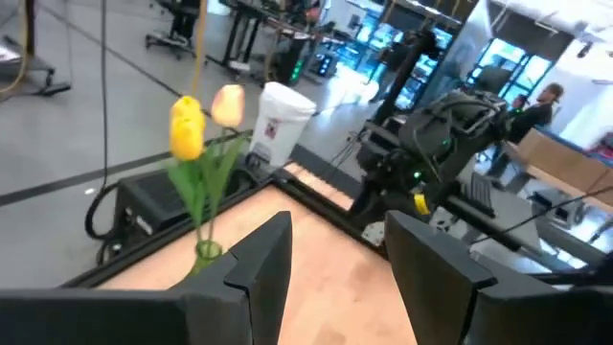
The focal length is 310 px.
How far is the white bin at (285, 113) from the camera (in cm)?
276.3
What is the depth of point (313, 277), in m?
0.636
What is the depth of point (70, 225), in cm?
154.1
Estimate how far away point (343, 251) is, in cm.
74.9
